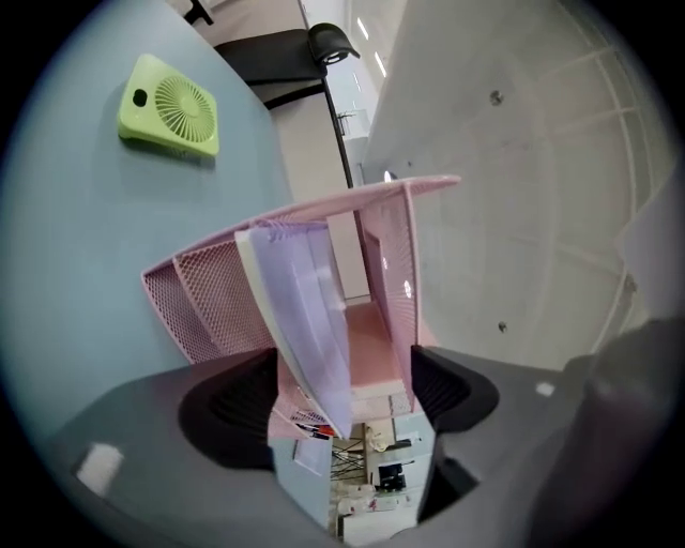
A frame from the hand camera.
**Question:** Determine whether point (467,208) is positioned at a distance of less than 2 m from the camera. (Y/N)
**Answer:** N

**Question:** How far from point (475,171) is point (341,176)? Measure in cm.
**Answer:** 345.6 cm

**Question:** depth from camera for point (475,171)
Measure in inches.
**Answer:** 91.8 in

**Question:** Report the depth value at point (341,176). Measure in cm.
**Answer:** 59.4 cm

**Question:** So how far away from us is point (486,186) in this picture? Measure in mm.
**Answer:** 2231 mm

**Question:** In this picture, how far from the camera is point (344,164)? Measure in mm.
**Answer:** 584 mm

